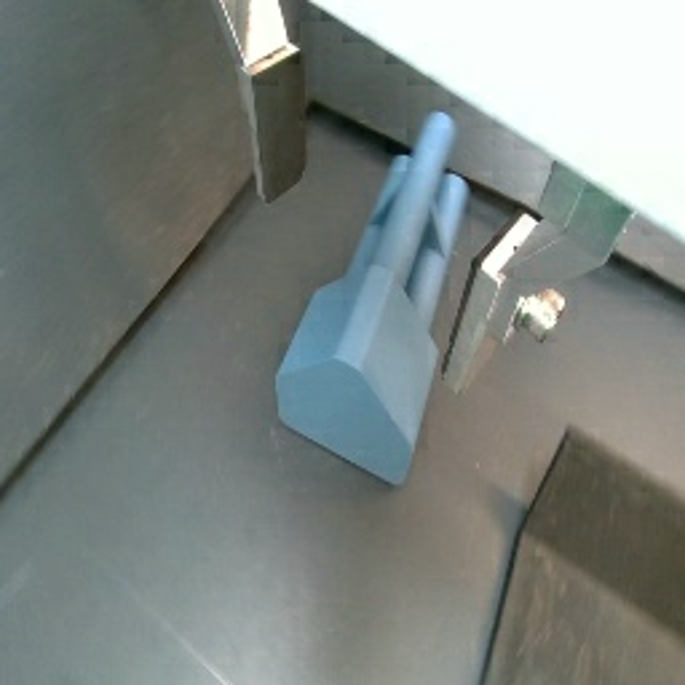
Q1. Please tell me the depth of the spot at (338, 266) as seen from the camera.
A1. ~253 mm

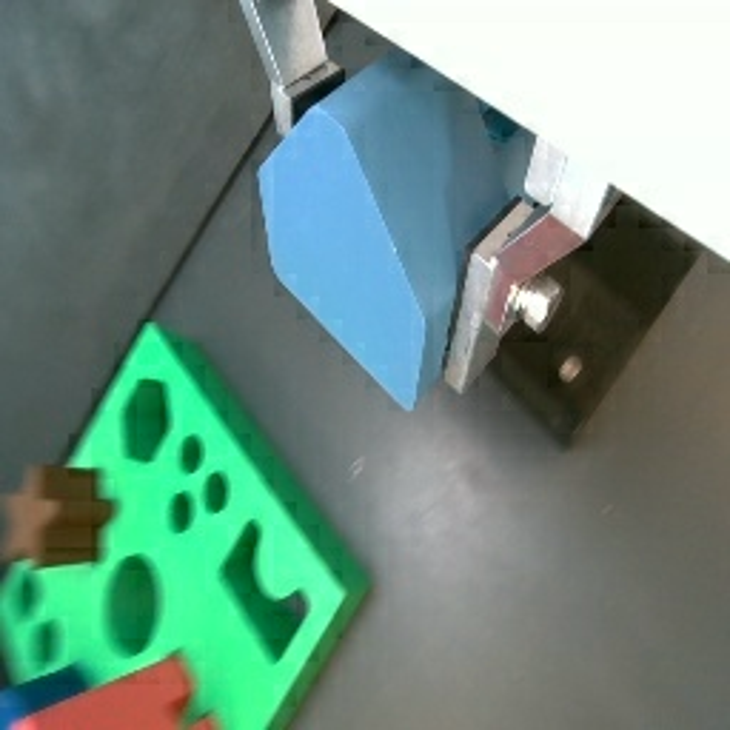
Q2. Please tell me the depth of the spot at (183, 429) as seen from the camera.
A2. ~332 mm

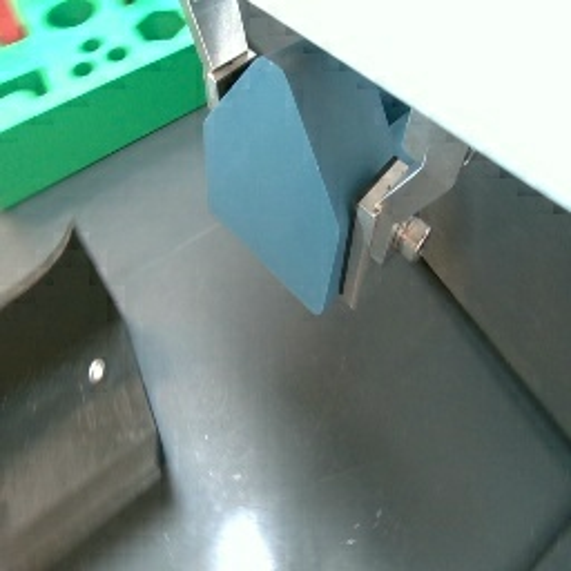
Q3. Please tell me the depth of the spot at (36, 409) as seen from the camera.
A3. ~213 mm

